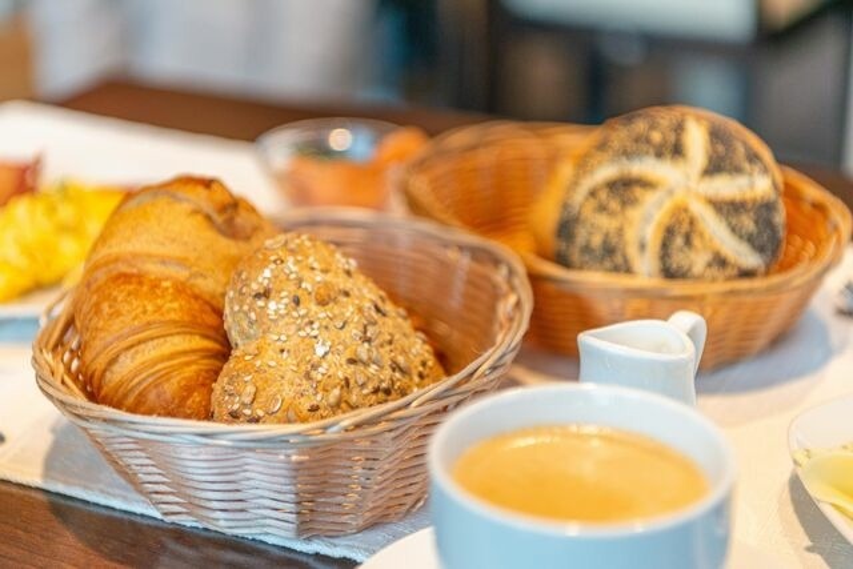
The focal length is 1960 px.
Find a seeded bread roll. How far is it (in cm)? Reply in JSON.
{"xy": [667, 200], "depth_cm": 98.0}
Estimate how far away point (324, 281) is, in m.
0.853
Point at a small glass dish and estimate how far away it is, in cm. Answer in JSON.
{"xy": [336, 160], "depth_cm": 120.8}
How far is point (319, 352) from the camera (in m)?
0.826
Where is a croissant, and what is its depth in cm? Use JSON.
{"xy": [163, 297], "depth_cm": 86.2}
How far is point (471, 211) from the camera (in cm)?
114.1
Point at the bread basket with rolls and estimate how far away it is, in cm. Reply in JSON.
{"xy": [277, 355], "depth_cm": 82.3}
